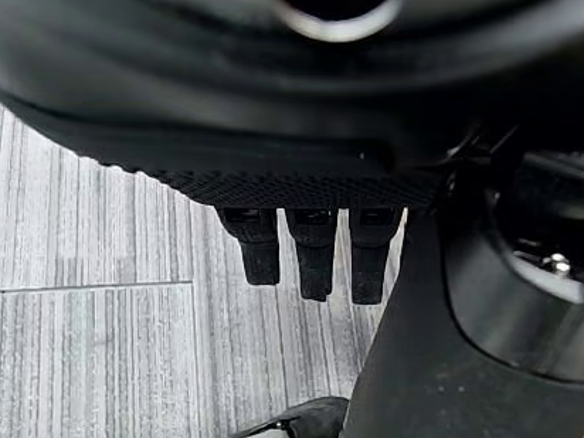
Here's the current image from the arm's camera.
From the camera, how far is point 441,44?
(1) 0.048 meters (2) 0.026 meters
(1) 0.048 meters
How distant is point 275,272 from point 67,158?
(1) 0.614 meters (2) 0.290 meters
(1) 0.614 meters
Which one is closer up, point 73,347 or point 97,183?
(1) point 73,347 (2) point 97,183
(1) point 73,347
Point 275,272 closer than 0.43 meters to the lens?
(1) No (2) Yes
(2) Yes
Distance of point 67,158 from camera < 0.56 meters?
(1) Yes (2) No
(2) No
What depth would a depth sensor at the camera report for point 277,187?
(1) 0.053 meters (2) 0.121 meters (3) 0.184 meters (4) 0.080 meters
(4) 0.080 meters
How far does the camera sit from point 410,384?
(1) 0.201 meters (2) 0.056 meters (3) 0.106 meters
(2) 0.056 meters
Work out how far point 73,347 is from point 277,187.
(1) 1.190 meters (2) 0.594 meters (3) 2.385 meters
(2) 0.594 meters
